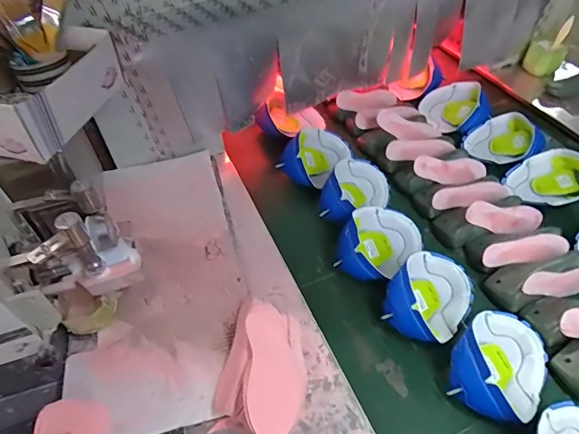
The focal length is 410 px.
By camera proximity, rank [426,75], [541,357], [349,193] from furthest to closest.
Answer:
[426,75] > [349,193] > [541,357]

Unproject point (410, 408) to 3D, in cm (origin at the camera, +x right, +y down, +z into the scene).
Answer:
(17.8, 28.2, 61.0)

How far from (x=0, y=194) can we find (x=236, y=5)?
48.9 cm

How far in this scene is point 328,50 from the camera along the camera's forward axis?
878 millimetres

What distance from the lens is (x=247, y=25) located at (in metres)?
0.773

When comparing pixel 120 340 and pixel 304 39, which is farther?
pixel 304 39

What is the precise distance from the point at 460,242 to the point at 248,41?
55.7cm

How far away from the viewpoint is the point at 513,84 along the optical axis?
1188 mm

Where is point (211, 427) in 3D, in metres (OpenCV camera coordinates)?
(-0.108, 0.291, 0.570)

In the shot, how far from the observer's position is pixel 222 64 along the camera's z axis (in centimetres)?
80.3

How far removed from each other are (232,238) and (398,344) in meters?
0.347

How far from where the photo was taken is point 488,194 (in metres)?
0.804

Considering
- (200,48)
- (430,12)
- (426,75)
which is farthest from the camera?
(426,75)

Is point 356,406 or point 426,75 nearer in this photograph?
point 356,406

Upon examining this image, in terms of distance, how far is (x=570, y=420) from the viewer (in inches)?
21.86

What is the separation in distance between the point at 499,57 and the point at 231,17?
74.4cm

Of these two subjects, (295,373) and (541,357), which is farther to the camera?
(541,357)

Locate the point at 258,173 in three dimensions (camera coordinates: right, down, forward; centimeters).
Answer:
(-7.3, -10.4, 98.8)

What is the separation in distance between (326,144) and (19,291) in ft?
2.116

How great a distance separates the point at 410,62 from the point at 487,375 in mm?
768

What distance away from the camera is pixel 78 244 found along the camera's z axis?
53.3 centimetres

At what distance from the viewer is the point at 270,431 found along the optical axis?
510mm

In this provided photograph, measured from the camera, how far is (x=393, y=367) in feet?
2.116
